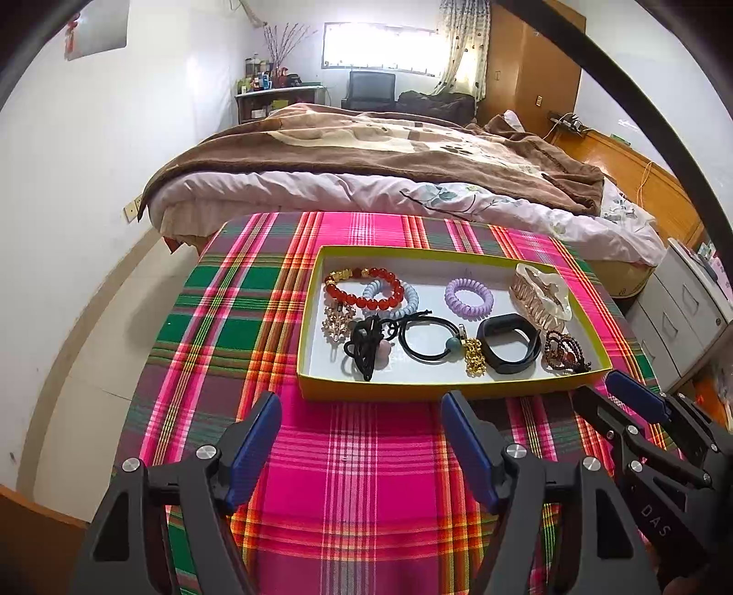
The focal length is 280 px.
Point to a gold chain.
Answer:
[474,359]

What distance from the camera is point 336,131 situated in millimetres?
851

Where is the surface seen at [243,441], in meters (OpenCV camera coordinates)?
(-0.038, 0.039, 0.078)

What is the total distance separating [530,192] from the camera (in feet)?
2.415

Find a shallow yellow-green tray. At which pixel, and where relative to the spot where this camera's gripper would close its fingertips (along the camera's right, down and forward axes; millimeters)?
(394, 392), offset (21, 14, 54)

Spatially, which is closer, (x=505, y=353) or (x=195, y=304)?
(x=505, y=353)

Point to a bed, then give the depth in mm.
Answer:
(390, 165), 700 mm

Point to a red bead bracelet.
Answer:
[362, 289]

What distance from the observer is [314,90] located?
5.879 feet

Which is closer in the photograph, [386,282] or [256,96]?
[386,282]

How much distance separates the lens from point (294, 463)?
6.46 inches

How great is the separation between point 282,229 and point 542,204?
30.80 inches

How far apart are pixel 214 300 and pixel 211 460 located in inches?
8.92

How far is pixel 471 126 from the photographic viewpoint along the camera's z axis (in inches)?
62.61

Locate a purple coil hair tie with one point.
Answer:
(468,299)

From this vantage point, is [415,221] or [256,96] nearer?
[415,221]

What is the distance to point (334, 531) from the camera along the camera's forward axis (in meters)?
0.135

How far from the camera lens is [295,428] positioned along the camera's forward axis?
18.2cm

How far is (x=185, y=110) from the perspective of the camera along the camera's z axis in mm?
1146

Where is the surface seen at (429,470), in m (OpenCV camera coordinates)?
(0.044, 0.100, 0.166)

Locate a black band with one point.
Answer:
(506, 350)

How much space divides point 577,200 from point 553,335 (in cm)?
97.1

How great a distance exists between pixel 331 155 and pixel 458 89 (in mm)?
2266
